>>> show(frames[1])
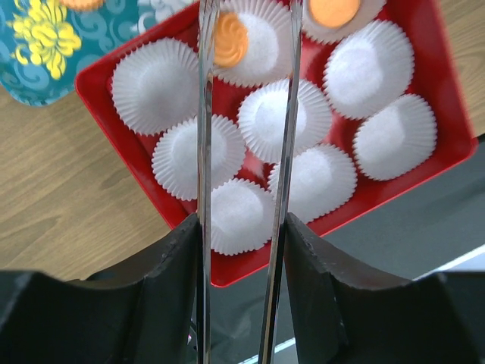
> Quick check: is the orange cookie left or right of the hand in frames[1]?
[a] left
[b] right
[b] right
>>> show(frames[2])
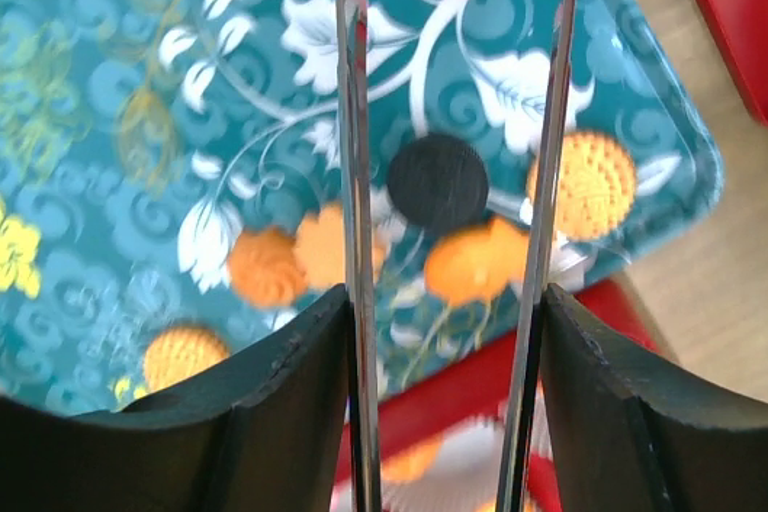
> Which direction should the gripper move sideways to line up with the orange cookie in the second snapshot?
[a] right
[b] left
[a] right
